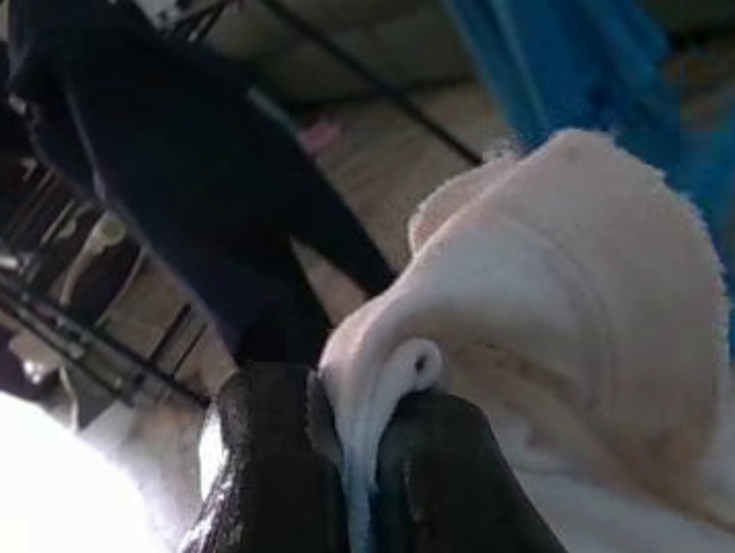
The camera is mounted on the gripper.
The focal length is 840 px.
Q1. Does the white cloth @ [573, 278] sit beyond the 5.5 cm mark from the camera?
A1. yes

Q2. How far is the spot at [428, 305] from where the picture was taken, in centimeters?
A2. 9.3 cm

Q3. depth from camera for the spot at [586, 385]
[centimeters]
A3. 11.0 cm

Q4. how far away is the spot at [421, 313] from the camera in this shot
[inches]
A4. 3.6 in

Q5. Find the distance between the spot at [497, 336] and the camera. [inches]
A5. 3.9 in

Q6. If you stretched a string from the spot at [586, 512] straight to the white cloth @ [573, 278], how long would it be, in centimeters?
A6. 3.3 cm

